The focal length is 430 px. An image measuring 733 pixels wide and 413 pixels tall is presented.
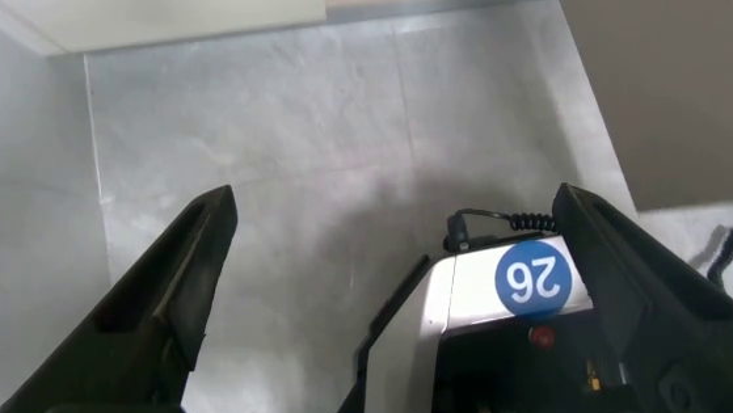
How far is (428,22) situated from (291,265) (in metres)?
0.487

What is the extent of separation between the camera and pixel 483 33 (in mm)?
766

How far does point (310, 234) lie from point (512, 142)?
393mm

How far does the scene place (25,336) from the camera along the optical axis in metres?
0.505

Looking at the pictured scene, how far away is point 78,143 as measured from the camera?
0.658m

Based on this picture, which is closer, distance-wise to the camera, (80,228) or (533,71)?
(80,228)

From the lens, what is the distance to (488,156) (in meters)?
0.761

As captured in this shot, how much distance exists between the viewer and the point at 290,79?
73.8 cm

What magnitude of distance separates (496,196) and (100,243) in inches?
26.53

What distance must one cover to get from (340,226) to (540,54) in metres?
0.475

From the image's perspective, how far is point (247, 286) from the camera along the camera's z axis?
0.720 m

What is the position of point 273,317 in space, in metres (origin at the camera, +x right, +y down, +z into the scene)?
(-0.160, 0.190, 0.721)

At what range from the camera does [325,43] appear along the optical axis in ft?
2.435

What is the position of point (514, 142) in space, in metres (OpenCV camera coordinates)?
(0.263, -0.115, 0.765)

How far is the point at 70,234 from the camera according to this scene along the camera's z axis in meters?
0.619

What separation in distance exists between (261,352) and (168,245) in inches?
26.23

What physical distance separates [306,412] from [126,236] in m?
0.428

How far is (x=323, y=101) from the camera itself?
0.743 meters

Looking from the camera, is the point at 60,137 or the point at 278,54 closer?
the point at 60,137

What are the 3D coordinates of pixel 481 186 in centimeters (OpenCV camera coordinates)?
(20.3, -3.5, 75.7)

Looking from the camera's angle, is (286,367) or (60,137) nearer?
(60,137)
